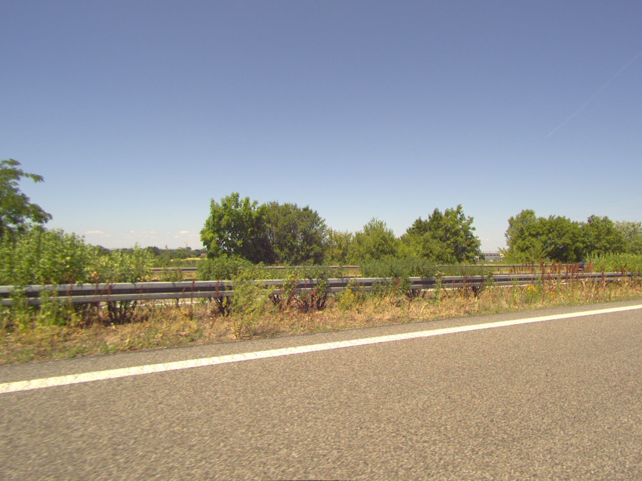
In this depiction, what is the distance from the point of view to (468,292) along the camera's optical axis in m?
11.6

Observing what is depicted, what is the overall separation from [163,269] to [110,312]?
1.57m

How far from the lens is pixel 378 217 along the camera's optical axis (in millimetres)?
41578

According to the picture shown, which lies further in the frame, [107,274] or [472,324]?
[472,324]

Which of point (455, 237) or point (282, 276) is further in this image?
point (455, 237)

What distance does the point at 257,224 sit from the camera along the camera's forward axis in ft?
108

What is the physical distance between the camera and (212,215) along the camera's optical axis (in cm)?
3094

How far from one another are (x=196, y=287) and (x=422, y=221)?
43.7 meters

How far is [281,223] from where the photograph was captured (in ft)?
114

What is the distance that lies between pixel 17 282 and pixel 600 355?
8.62 meters

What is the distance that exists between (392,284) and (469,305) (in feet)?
6.34

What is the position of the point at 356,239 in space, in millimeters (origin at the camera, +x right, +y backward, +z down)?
(3615, -40364, -132)

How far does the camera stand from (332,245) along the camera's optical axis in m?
38.0

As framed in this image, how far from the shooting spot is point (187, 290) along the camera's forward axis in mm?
7295

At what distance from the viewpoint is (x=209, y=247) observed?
106 feet

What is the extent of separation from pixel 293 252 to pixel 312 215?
449 cm

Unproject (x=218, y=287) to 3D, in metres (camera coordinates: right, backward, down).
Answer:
(-1.98, -7.55, 0.86)

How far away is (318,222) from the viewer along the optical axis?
38854 millimetres

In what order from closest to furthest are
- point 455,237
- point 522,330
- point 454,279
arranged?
1. point 522,330
2. point 454,279
3. point 455,237

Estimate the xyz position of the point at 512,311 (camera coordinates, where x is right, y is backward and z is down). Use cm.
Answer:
(439, -915, 156)

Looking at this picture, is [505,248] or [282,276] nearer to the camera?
[282,276]

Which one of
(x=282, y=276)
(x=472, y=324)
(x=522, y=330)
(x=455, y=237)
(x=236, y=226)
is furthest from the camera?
(x=455, y=237)

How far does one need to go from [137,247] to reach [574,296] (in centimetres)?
1213
